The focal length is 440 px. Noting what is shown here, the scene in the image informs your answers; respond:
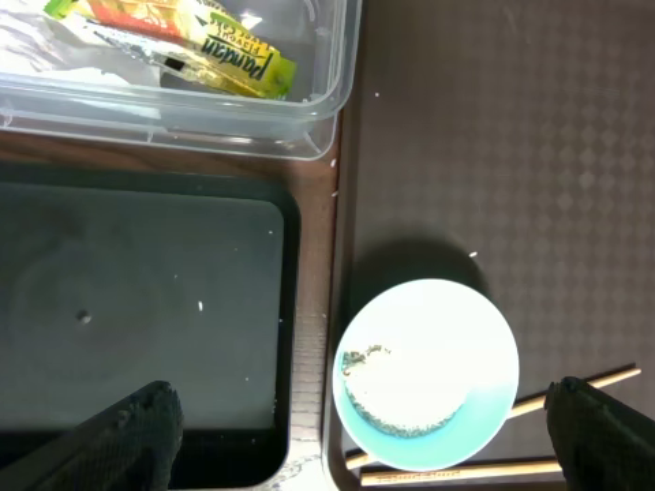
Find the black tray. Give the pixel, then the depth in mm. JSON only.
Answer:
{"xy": [100, 314], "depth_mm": 298}

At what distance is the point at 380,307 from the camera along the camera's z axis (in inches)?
11.80

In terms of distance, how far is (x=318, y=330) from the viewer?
311mm

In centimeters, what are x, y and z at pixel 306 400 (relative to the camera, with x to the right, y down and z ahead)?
(-1.4, 10.7, 30.9)

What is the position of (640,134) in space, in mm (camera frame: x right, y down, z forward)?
(251, -89, 334)

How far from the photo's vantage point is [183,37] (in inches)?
10.90

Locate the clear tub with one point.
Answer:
(318, 115)

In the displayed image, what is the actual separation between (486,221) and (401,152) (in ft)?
0.268

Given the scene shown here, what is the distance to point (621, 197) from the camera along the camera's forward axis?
1.091 feet

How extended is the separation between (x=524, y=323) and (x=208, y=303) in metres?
0.231

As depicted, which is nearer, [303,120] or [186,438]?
[303,120]

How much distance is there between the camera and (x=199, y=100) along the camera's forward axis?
0.207 m

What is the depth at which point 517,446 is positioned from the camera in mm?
325

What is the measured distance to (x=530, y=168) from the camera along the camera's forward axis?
0.326 meters

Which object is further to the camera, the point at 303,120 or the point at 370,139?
the point at 370,139

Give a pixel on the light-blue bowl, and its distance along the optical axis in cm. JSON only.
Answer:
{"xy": [426, 371], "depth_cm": 30.6}

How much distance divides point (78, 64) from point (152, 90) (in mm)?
95

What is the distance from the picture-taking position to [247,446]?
30.5 centimetres

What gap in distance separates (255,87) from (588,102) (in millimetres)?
254

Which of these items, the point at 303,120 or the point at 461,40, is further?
the point at 461,40

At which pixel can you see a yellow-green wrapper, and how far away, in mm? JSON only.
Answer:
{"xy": [214, 48], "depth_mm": 283}
